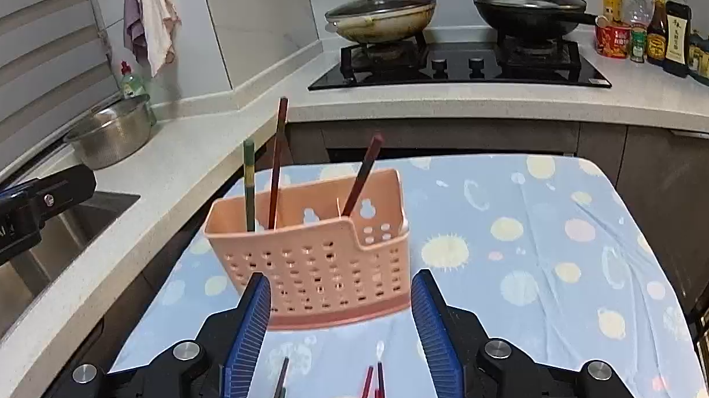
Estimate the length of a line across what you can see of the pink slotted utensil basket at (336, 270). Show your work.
Physical span ≈ 17.5 cm
Edge pixels: (227, 272), (407, 237)
Span in pixels = √((407 − 227)² + (272 − 237)²) = 183 px
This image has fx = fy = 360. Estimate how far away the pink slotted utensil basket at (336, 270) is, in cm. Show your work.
Distance from the camera = focal length × physical span / span in pixels = 360 × 17.5 / 183 = 34.4 cm
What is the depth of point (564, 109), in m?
0.60
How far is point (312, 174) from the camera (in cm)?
61.1
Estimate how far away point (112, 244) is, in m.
0.47
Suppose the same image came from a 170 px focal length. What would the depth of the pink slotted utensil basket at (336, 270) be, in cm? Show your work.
Distance from the camera = focal length × physical span / span in pixels = 170 × 17.5 / 183 = 16.3 cm
